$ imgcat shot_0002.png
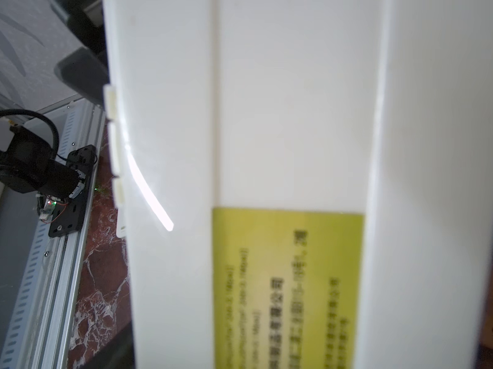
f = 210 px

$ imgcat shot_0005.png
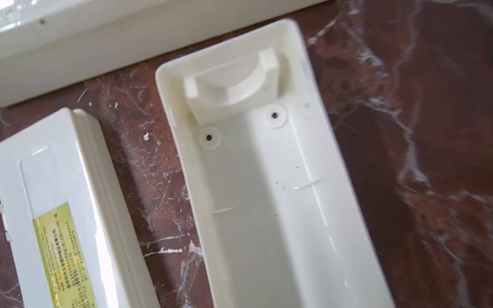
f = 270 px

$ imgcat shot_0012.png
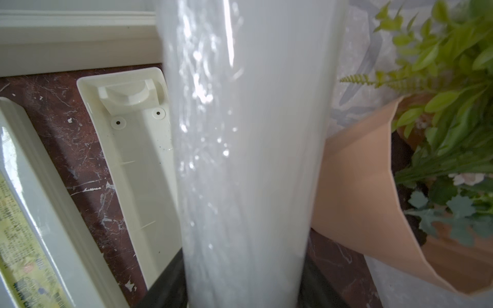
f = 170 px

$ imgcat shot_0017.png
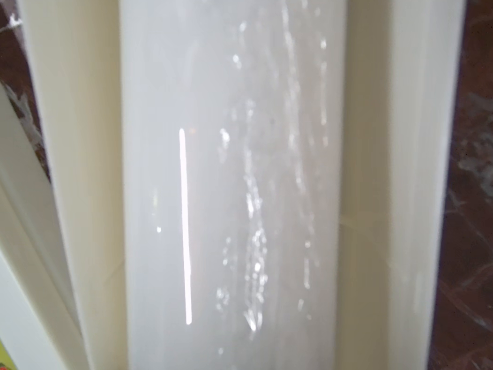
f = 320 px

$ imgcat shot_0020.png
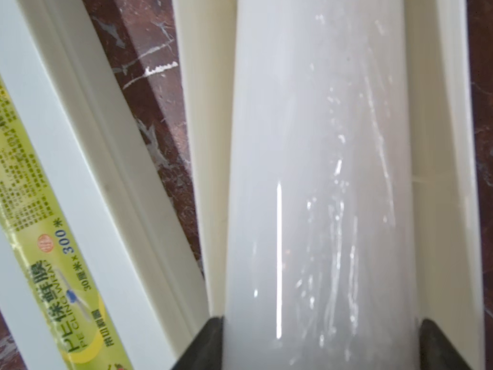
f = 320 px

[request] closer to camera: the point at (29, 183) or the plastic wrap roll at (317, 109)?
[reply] the plastic wrap roll at (317, 109)
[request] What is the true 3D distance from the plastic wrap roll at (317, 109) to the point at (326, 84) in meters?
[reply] about 0.007 m
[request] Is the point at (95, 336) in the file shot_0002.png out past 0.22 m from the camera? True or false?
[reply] true
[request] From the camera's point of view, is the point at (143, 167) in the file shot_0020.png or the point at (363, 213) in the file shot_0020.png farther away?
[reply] the point at (143, 167) in the file shot_0020.png
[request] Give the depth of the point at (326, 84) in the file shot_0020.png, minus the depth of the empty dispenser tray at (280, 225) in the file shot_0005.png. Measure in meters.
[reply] -0.125 m
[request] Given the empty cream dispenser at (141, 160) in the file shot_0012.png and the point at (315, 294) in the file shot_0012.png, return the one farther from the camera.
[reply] the empty cream dispenser at (141, 160) in the file shot_0012.png
